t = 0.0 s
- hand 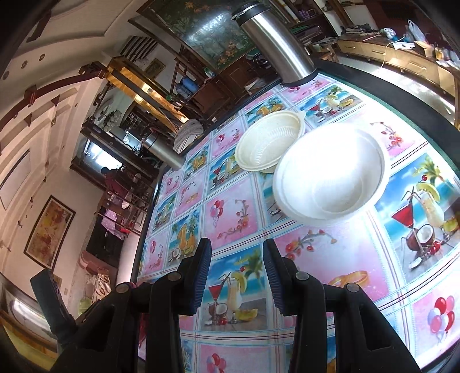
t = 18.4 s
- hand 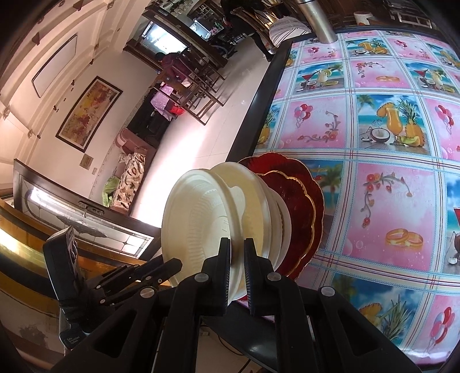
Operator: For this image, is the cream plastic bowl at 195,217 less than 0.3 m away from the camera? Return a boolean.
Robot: True
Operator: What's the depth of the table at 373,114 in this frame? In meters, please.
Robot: Around 0.197 m.
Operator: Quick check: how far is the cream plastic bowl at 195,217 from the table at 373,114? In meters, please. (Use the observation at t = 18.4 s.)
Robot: Around 0.316 m.
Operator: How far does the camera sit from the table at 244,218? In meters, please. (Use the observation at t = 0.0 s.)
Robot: Around 0.305 m.
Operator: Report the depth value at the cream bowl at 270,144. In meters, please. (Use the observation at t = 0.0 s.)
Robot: Around 0.361 m.
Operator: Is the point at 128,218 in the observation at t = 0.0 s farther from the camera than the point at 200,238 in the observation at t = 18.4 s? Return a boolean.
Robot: True
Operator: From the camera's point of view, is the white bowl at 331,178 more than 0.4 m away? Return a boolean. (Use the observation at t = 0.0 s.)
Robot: False
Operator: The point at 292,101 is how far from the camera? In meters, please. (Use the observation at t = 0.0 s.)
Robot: Around 0.413 m.
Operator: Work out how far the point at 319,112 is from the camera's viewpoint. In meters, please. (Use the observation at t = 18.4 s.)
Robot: Around 0.272 m.
